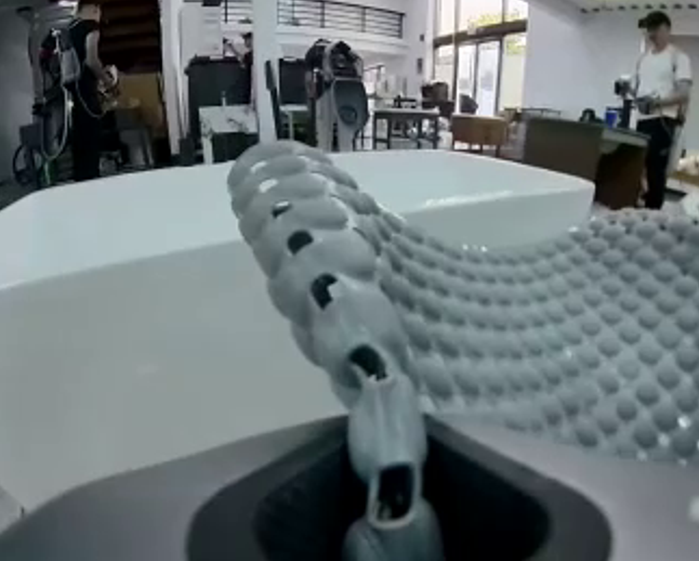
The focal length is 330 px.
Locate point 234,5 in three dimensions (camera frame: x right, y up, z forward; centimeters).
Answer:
(-276.6, 615.2, 580.1)

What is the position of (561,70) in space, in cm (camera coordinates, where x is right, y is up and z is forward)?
(350.1, 347.5, 411.0)

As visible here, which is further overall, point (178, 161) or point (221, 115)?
point (178, 161)

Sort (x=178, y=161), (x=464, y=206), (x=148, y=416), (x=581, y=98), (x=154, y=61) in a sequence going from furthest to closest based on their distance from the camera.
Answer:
(x=581, y=98) > (x=154, y=61) > (x=178, y=161) > (x=464, y=206) > (x=148, y=416)

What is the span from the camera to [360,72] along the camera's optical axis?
7.655 feet

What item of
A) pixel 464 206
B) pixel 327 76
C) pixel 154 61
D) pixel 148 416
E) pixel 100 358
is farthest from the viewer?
pixel 154 61

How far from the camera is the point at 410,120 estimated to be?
341.3 cm

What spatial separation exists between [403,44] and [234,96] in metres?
5.330

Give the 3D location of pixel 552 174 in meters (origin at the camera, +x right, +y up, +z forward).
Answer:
(0.589, 0.303, 0.809)

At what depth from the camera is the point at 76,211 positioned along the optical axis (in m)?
0.589

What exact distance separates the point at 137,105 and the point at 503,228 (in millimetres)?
3031

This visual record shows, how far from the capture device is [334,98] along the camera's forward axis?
2.291 metres

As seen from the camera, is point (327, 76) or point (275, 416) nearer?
point (275, 416)

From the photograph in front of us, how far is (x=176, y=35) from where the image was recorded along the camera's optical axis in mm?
2553

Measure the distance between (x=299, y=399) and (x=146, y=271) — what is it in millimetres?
308

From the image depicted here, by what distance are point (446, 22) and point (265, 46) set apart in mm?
5145

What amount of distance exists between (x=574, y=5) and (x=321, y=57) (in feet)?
15.159

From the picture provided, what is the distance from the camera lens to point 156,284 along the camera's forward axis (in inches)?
13.50

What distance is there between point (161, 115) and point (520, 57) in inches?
229.26

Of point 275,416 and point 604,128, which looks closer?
point 275,416

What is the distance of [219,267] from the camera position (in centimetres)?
36.8

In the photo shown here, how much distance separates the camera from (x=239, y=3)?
5785 mm

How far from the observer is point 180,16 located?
2.927 meters
